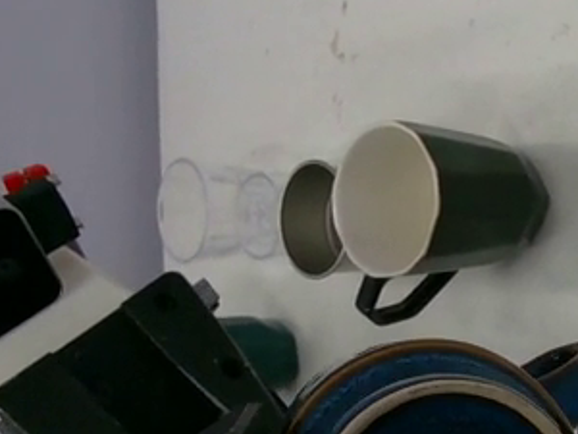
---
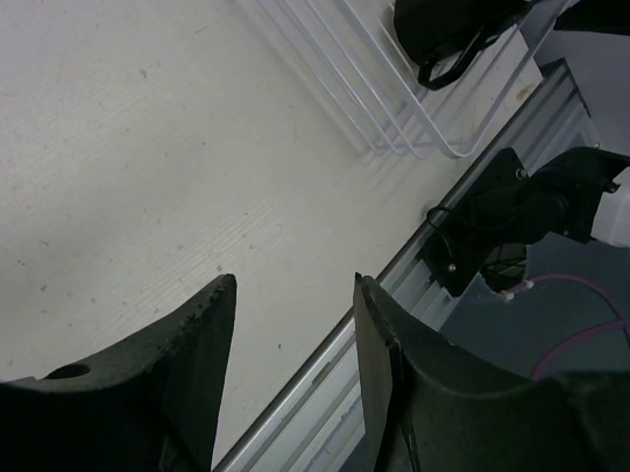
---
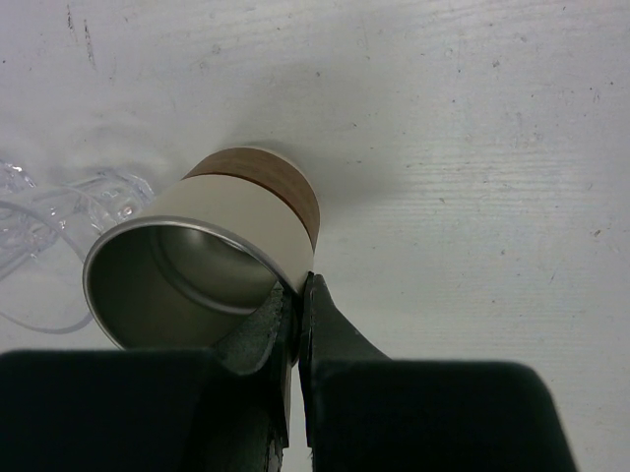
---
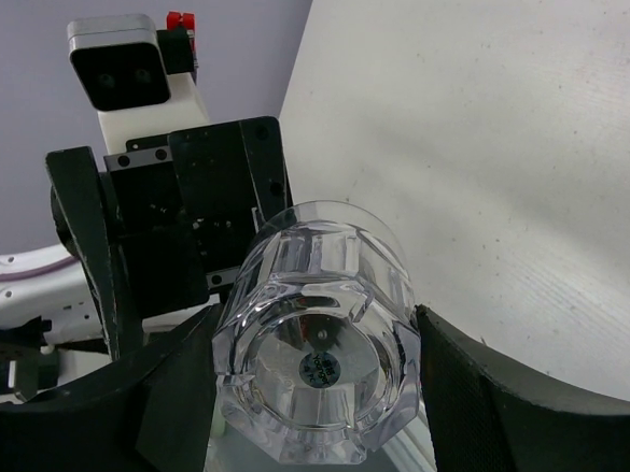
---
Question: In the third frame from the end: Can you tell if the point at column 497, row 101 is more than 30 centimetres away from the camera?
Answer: yes

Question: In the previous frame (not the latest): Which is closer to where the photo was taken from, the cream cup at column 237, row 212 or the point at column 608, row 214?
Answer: the cream cup at column 237, row 212

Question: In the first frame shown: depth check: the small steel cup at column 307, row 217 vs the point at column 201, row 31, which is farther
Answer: the point at column 201, row 31

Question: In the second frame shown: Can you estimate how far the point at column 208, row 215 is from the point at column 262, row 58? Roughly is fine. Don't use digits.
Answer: fifteen centimetres

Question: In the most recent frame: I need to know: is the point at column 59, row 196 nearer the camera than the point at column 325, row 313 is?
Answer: no

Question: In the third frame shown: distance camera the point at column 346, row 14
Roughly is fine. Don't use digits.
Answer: sixteen centimetres

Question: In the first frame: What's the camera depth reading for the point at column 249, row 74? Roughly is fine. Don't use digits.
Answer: seventy-two centimetres

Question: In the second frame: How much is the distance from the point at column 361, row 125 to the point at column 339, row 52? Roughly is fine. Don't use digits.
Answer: seven centimetres

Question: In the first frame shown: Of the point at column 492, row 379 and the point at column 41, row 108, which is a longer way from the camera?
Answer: the point at column 41, row 108

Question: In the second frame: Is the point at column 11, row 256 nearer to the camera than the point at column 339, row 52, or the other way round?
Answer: the point at column 11, row 256

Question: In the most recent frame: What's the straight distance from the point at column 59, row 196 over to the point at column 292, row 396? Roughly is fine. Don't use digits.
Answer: fifteen centimetres

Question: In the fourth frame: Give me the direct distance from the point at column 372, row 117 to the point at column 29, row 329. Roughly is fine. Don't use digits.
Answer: forty-six centimetres

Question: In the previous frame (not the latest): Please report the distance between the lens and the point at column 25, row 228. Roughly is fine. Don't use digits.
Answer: twenty-four centimetres

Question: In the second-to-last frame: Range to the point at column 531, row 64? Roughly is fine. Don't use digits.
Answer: sixteen centimetres

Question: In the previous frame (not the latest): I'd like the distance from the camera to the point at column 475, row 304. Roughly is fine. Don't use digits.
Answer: twenty-one centimetres

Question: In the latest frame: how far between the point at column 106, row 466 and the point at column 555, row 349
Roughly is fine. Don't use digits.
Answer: thirty-seven centimetres

